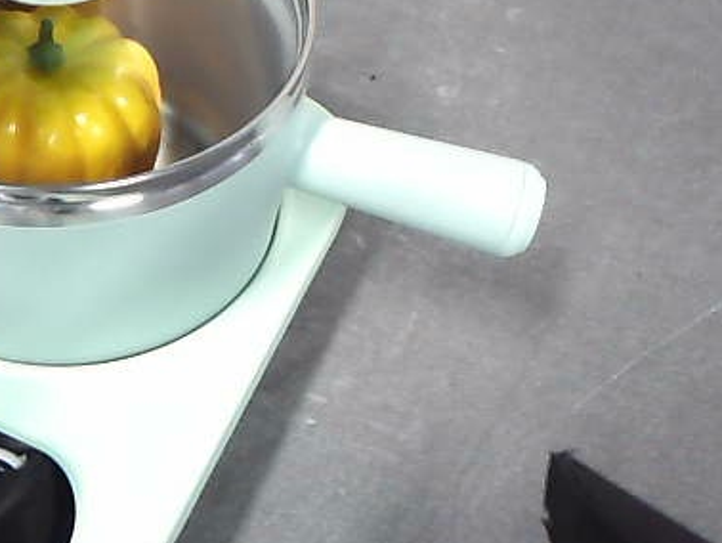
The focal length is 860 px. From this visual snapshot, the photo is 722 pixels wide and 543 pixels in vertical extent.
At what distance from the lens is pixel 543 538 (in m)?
0.341

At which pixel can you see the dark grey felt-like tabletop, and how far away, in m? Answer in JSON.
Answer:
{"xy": [663, 109], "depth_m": 0.500}

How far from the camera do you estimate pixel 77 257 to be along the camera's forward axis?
0.233m

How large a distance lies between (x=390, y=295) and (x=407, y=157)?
12.4 centimetres

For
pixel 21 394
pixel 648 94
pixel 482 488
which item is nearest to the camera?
pixel 21 394

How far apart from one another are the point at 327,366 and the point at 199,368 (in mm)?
85

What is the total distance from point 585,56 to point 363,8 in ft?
0.433

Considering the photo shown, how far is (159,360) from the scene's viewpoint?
29.1 cm

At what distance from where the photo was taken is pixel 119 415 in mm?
276

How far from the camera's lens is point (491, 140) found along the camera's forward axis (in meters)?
0.461

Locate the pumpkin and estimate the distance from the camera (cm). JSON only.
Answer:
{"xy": [46, 109], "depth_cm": 27.4}

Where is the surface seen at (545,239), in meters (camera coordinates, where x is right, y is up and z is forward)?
(0.090, 0.015, 0.430)

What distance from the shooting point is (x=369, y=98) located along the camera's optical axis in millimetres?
463

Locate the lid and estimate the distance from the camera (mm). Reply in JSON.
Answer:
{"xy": [216, 2], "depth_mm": 295}

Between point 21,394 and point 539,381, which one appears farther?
point 539,381

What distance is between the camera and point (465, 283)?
1.329ft

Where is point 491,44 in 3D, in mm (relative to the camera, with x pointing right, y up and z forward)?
(75, 131, 506)

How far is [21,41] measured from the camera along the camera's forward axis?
0.934 feet

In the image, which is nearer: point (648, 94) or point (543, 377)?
point (543, 377)

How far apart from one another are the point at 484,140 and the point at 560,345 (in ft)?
0.405
